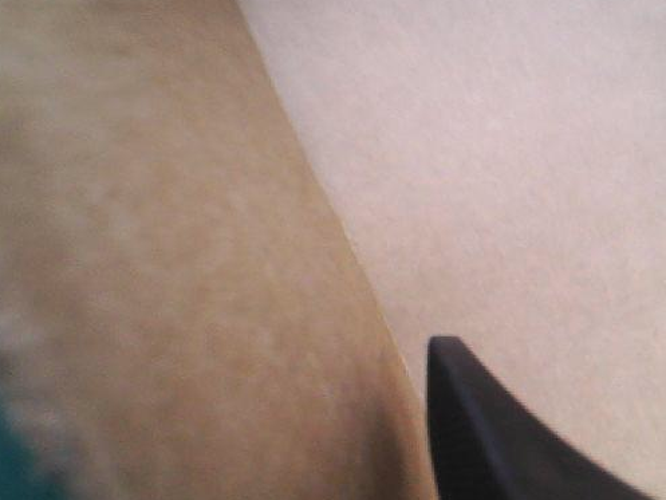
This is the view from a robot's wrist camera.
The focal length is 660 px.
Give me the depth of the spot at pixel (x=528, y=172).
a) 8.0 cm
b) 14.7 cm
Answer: b
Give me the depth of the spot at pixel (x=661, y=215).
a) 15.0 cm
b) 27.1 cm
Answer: a
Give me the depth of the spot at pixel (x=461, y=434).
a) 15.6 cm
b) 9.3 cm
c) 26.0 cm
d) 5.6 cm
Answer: b
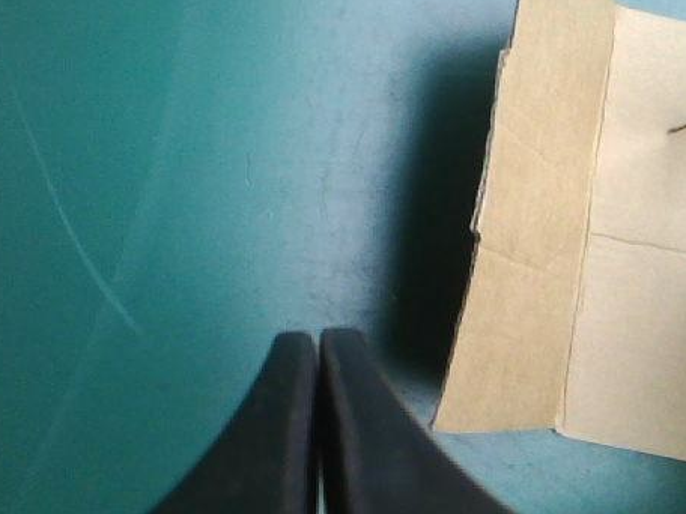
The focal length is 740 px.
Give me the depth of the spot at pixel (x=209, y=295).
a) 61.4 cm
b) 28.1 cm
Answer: b
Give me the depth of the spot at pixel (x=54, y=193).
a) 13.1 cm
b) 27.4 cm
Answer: b
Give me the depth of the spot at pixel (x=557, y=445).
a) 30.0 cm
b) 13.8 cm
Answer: a
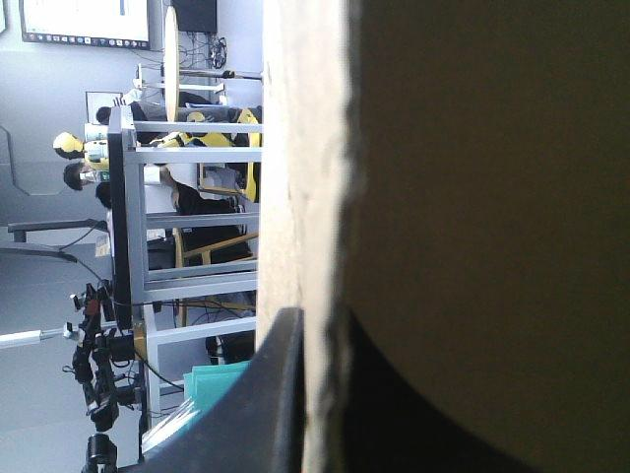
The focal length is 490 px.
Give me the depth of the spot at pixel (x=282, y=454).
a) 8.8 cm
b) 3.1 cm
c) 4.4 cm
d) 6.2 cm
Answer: d
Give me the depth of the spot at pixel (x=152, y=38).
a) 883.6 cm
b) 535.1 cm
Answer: b
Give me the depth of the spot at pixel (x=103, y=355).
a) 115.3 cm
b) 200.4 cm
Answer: b
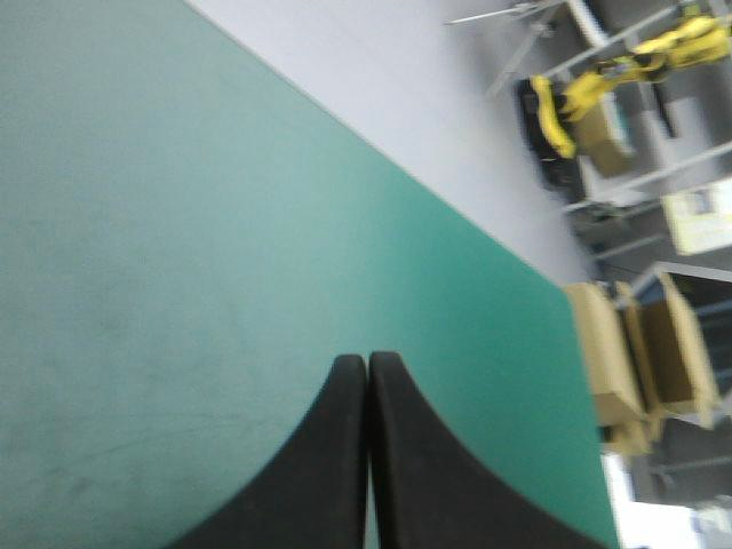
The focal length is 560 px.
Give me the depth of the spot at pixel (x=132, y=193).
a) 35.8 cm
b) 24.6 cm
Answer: a
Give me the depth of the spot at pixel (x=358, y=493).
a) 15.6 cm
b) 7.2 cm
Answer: b
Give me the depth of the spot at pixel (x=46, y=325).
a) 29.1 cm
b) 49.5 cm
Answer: a
